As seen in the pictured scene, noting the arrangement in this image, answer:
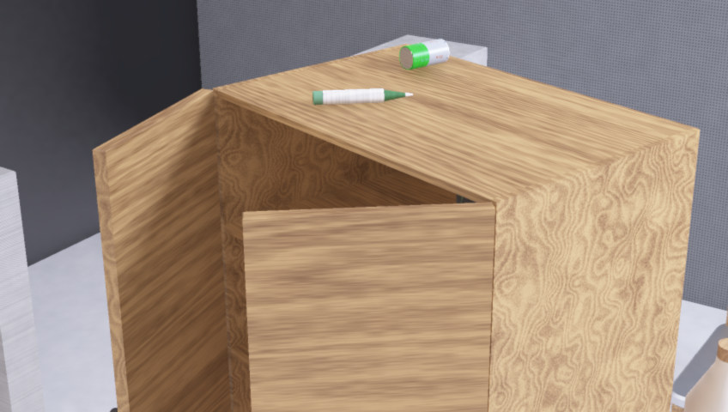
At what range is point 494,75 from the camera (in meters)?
1.289

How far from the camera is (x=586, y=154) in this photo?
3.491ft

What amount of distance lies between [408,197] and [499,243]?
0.399 m

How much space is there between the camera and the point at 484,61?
4286mm

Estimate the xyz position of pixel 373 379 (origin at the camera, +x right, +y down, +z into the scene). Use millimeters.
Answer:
(8, 144, 1003)

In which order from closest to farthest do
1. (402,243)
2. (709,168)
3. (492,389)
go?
(402,243) → (492,389) → (709,168)

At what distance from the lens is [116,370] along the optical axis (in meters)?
1.170

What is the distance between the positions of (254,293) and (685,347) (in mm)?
3146

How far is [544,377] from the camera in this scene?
3.535 ft

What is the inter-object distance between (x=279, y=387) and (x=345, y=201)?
0.402 meters

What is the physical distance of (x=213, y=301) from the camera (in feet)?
4.315

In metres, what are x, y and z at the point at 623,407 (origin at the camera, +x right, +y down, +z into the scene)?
(0.252, 0.195, 1.178)

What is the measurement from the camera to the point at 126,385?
117.2cm

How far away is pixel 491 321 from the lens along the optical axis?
1006 millimetres

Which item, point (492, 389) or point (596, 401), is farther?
point (596, 401)

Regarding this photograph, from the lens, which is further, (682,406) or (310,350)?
(682,406)

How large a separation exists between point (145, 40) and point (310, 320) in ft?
12.858
